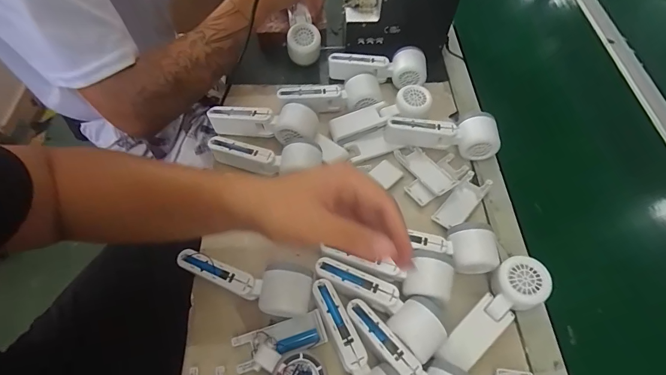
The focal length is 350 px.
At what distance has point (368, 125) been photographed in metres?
0.556

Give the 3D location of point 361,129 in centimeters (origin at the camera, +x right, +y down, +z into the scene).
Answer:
(4.5, -9.3, 55.9)

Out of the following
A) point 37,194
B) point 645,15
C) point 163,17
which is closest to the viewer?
point 37,194

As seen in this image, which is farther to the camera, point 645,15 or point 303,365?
point 645,15

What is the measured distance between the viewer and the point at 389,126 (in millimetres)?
549

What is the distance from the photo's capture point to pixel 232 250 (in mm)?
479

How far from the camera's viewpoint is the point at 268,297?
1.306 ft

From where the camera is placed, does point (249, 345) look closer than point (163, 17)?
Yes

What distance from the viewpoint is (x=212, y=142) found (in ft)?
1.689

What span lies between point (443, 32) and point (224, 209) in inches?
20.56

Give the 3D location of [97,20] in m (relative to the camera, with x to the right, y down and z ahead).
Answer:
(-0.295, -0.209, 0.438)

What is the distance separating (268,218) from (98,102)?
13.70 inches

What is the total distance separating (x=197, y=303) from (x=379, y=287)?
0.745 ft

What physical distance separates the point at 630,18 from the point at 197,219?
1355 millimetres

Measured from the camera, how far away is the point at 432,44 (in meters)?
0.640

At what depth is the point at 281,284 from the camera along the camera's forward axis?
1.322ft

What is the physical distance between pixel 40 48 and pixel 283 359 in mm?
478

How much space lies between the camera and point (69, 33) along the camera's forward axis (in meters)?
0.417

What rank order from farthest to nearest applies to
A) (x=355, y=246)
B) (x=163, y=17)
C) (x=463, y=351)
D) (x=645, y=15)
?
(x=645, y=15) > (x=163, y=17) > (x=463, y=351) > (x=355, y=246)

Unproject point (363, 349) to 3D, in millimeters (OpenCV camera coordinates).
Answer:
(33, 175, 378)

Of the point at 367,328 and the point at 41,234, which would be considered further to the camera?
the point at 367,328

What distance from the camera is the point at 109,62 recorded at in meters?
0.454

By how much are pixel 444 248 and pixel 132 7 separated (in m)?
0.681
